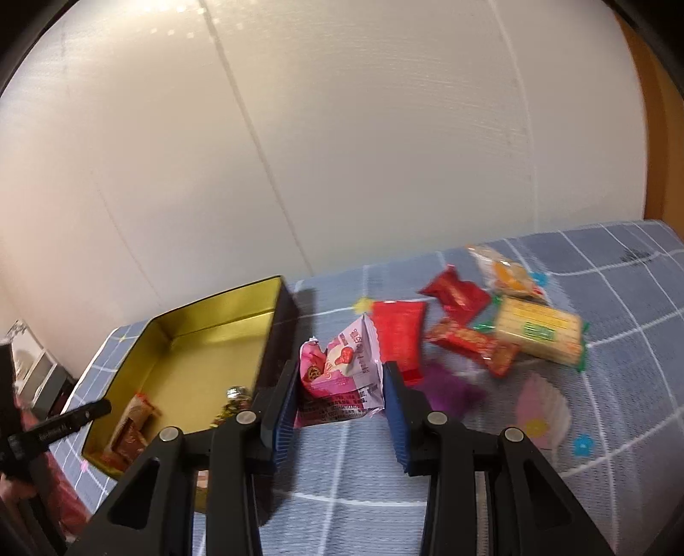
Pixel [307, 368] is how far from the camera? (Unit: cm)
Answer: Somewhere near 11.1cm.
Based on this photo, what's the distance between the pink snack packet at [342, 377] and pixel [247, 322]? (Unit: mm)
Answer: They're about 290mm apart.
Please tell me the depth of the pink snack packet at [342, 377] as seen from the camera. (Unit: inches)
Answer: That's 4.0in.
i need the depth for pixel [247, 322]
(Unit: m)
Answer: 0.359m or so.
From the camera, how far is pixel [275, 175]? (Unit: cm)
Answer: 35.0cm from the camera.
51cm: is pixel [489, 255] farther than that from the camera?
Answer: No
